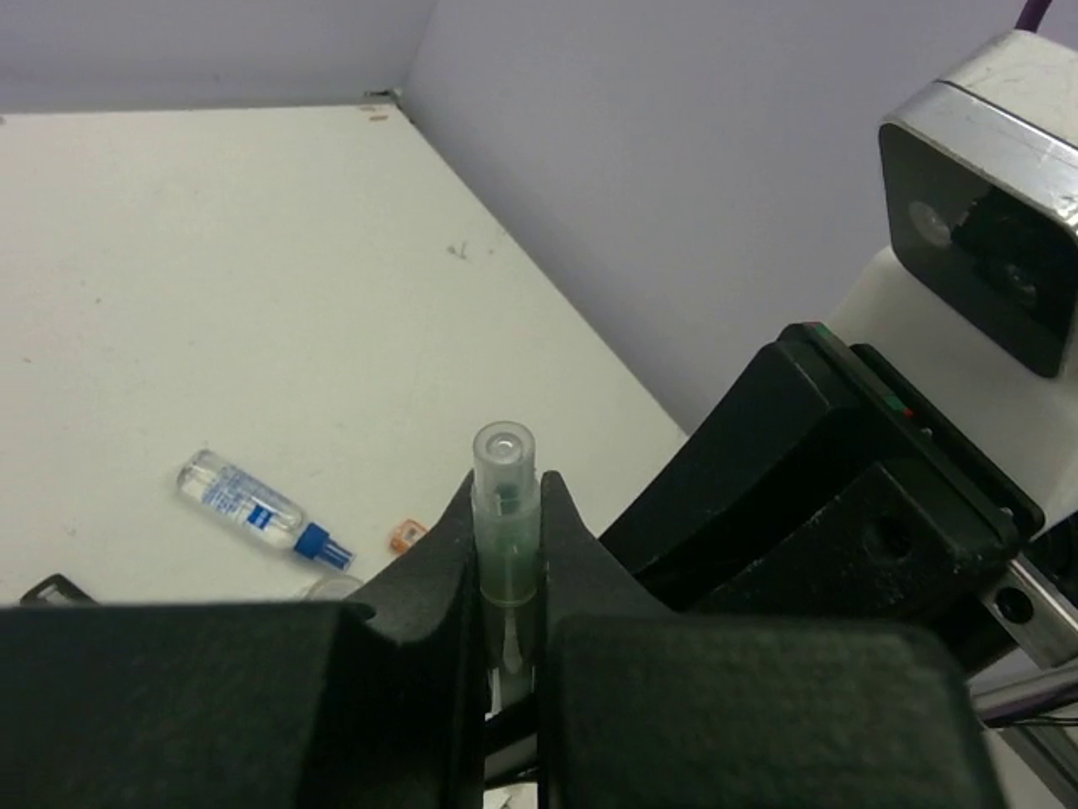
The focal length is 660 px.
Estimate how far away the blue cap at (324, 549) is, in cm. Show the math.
Actual size ≈ 3.9 cm
Opposite edges: (301, 534), (347, 565)
Size in the image = √((347 - 301)² + (565 - 534)²) = 55 px
Depth = focal length × actual size / size in the image = 660 × 3.9 / 55 = 46.8 cm
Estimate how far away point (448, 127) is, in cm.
89.6
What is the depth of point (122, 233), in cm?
55.5
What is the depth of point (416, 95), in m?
0.913
